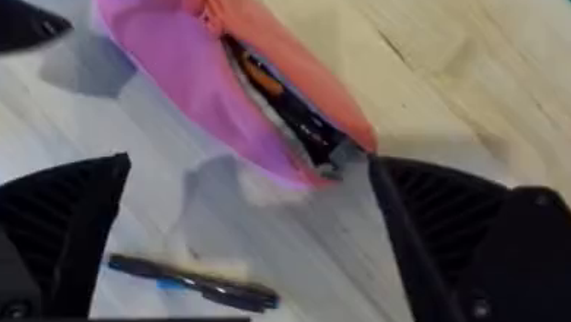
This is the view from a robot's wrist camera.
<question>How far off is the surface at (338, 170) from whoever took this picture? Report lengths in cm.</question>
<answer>Approximately 38.5 cm.</answer>
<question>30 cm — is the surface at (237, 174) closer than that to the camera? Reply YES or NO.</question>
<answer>NO</answer>
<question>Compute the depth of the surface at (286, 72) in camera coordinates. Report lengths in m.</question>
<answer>Around 0.311 m.</answer>
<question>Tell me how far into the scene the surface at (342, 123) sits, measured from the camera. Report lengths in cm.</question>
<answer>Roughly 31.8 cm from the viewpoint.</answer>
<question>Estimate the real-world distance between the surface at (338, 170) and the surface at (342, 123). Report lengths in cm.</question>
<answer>My estimate is 7.3 cm.</answer>
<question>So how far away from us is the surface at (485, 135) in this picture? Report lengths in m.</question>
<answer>0.395 m from the camera.</answer>
